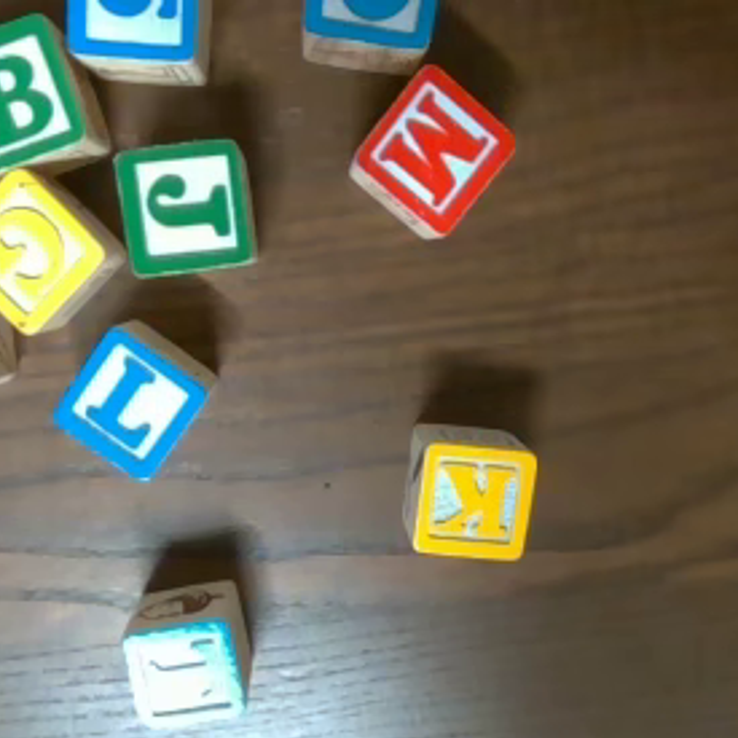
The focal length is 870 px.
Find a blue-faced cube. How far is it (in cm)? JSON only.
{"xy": [132, 403], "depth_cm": 22.4}
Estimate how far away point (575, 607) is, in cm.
27.4
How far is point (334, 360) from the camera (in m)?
0.25
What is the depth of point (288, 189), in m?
0.24
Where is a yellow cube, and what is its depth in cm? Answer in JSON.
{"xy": [30, 250], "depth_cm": 21.4}
